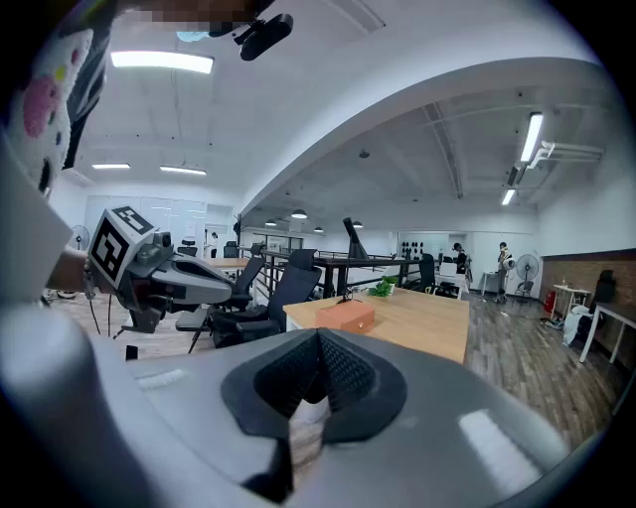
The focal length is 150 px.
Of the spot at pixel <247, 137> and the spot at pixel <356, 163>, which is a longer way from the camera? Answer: spot at pixel <356, 163>
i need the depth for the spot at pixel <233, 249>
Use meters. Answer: 3.96
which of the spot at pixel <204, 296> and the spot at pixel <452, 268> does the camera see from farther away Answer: spot at pixel <452, 268>
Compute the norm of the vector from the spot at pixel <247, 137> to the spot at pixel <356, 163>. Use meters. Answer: 2.78
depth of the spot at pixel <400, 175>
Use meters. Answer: 3.74
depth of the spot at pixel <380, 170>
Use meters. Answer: 3.70
